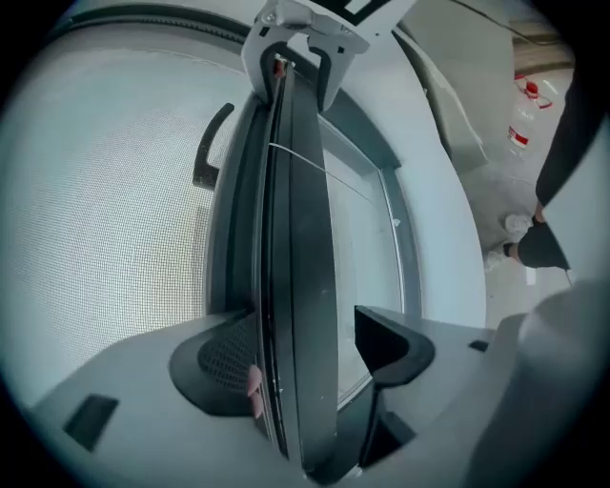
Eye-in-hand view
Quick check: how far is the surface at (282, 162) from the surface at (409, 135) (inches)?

30.2

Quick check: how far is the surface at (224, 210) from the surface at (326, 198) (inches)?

5.3

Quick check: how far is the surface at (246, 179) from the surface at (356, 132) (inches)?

24.0

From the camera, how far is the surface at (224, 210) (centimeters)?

9.8

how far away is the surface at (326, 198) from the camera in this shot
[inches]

7.6

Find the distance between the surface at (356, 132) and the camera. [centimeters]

49.1

